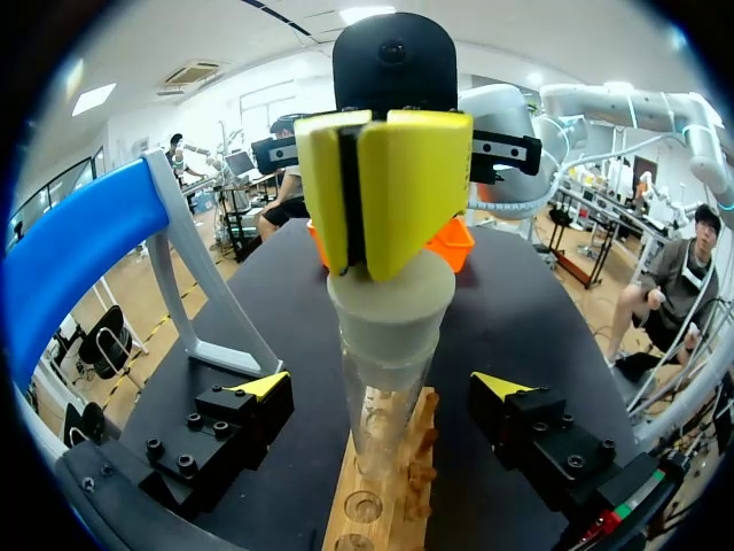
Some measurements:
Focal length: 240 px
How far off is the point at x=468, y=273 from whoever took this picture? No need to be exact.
45 centimeters, roughly.

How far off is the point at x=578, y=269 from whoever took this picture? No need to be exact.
173 centimeters, roughly.

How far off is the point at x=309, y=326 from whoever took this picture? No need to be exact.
34 centimeters, roughly.

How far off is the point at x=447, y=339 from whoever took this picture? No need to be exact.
32 centimeters, roughly.

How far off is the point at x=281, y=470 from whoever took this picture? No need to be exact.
18 centimeters, roughly.

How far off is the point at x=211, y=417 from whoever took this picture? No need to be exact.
6 centimeters, roughly.

